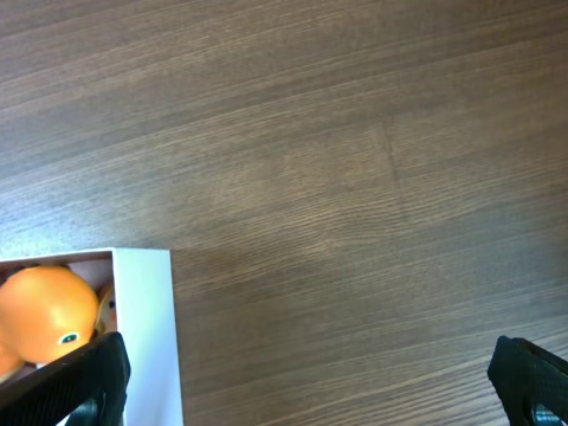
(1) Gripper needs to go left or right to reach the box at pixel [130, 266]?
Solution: My answer: left.
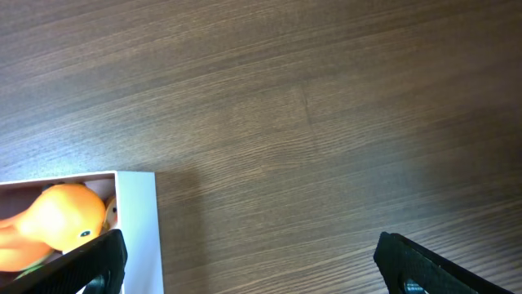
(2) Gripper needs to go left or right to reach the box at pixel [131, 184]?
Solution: My answer: left.
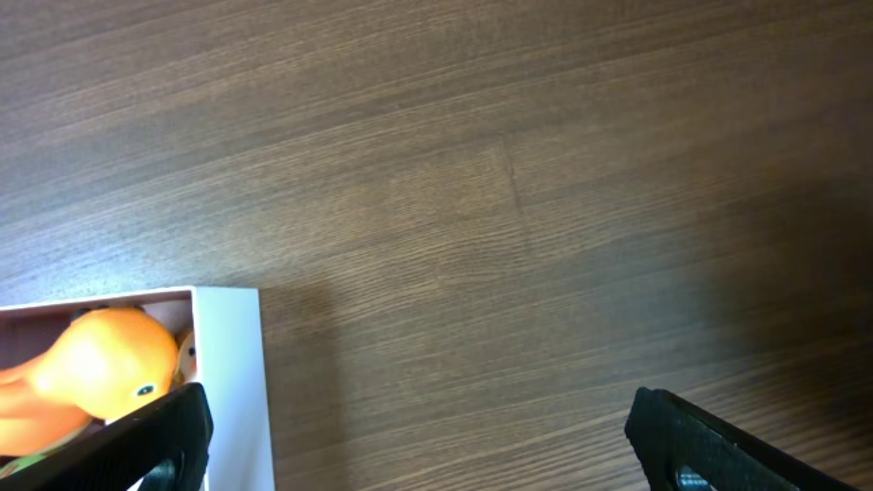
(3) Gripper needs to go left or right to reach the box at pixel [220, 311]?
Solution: My answer: left.
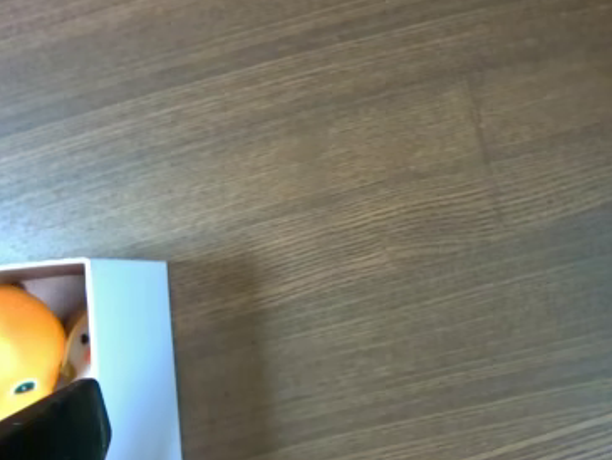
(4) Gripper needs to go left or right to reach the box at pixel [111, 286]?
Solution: My answer: left.
